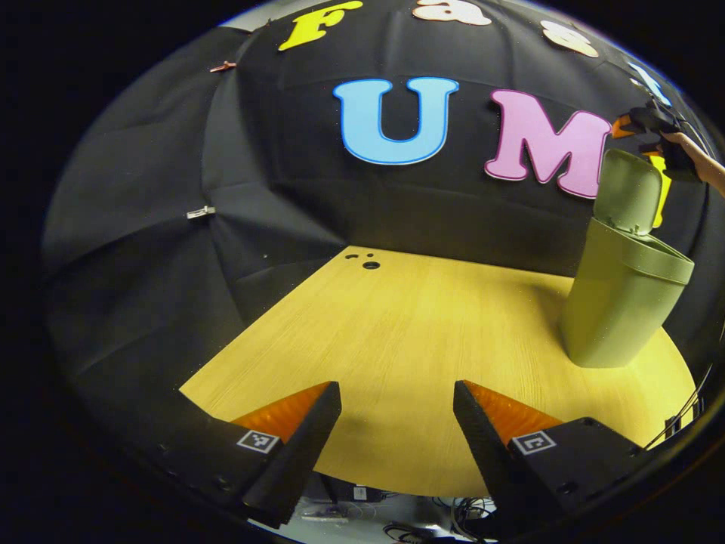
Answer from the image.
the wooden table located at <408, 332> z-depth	482 millimetres
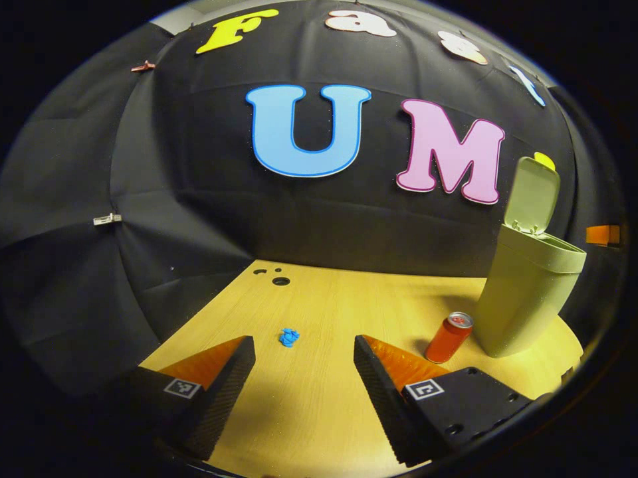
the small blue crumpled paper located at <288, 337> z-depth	387 millimetres
